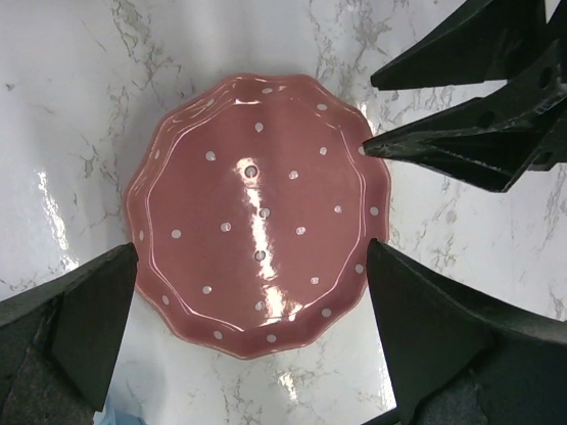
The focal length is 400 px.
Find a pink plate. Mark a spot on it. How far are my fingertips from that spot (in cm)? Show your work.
Where the fingertips would meet: at (249, 251), depth ≈ 14.9 cm
Pink plate: at (258, 200), depth ≈ 28.3 cm
Forward = object depth - fingertip depth = 28.3 - 14.9 = 13.4 cm
Right of the fingertips ≈ 0.5 cm
Down from the fingertips ≈ -1.9 cm
Distance = √(forward² + right² + down²) = √(13.4² + 0.5² + (-1.9)²) = 13.5 cm
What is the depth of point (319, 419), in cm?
34.6
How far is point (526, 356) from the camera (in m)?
0.061
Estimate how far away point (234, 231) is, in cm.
28.0
